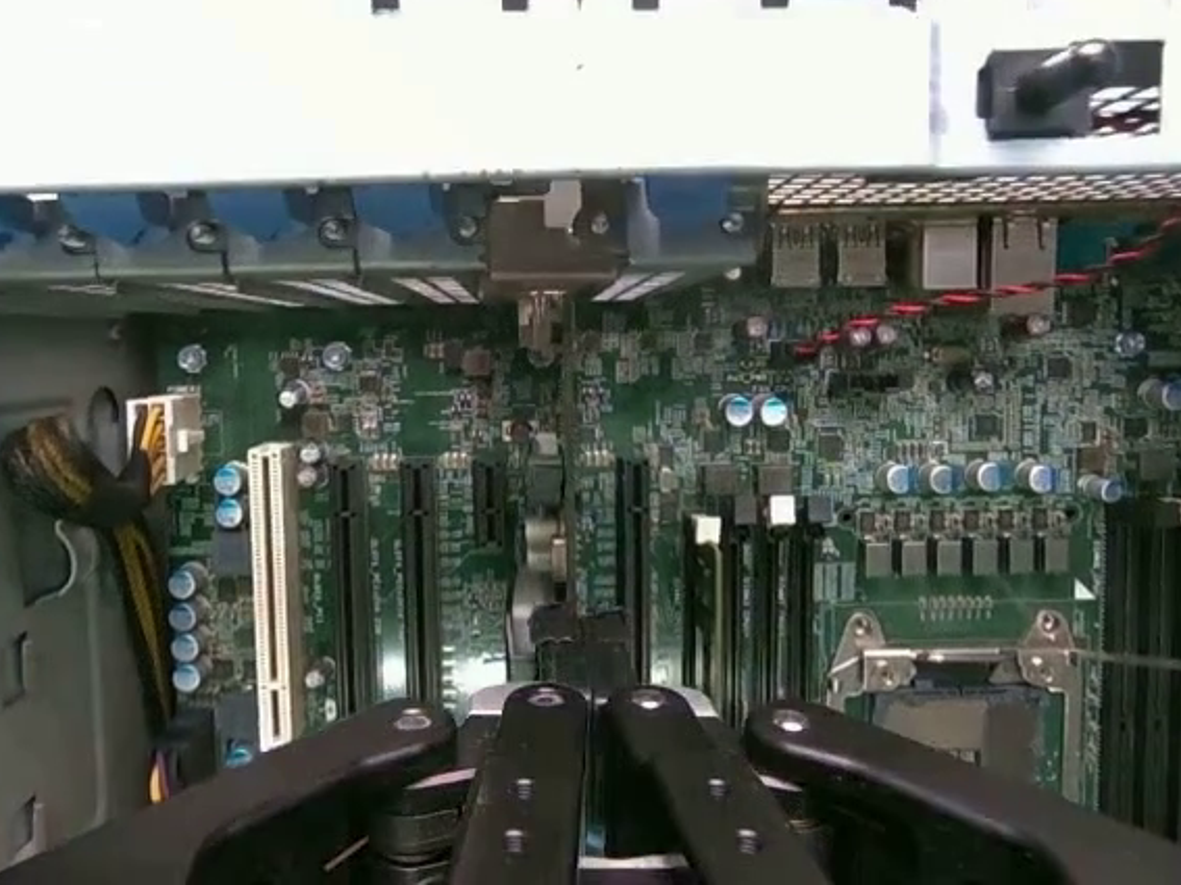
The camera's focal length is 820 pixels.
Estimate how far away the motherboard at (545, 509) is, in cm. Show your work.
Actual span ≈ 27.3 cm
Edges: (172, 492), (1104, 535)
Span in the image = √((1104 - 172)² + (535 - 492)²) = 933 px
Depth = focal length · actual span / span in the image = 820 · 27.3 / 933 = 24.0 cm
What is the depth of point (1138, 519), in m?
0.23
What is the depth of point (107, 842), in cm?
7.7
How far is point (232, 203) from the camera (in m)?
0.11
